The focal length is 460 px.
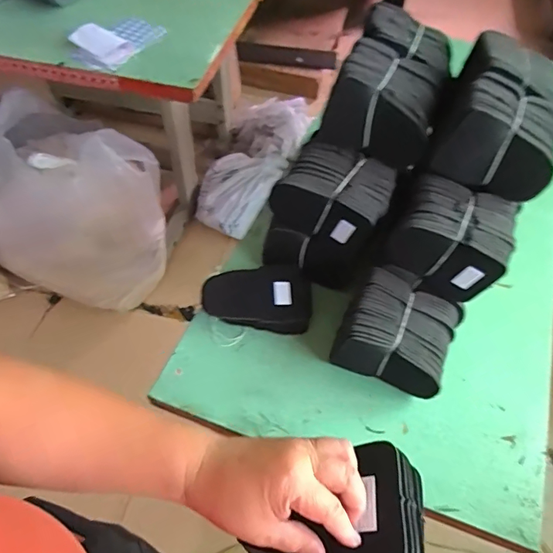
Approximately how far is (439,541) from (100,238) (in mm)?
1255

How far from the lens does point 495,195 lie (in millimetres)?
618

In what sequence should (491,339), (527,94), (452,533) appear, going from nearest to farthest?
(527,94)
(491,339)
(452,533)

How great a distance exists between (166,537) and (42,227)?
2.986ft

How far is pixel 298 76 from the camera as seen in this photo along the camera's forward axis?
2201 millimetres

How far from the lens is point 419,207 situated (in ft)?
1.960

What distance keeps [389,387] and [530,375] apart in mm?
210

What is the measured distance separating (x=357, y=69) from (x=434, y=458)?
512 millimetres

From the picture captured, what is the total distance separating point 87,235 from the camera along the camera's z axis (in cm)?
132.1

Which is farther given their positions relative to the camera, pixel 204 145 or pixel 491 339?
pixel 204 145

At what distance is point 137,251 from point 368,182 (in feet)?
3.191

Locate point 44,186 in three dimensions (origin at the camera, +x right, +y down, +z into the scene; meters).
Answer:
(-0.640, -0.250, 1.309)

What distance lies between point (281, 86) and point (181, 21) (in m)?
0.997

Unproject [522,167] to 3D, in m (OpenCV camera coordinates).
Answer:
(0.315, -0.139, 0.579)

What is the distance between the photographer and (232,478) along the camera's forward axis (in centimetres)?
32.4

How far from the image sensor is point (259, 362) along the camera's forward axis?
26.17 inches

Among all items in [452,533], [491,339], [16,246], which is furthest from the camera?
[16,246]

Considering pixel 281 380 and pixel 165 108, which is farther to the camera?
pixel 165 108

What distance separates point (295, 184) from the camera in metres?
0.626

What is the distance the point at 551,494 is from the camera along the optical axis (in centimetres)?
125.4

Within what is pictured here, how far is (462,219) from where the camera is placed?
1.938 feet

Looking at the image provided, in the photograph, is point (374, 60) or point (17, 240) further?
point (17, 240)

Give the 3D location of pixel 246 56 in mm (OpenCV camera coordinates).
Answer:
(-142, -1075, 2286)
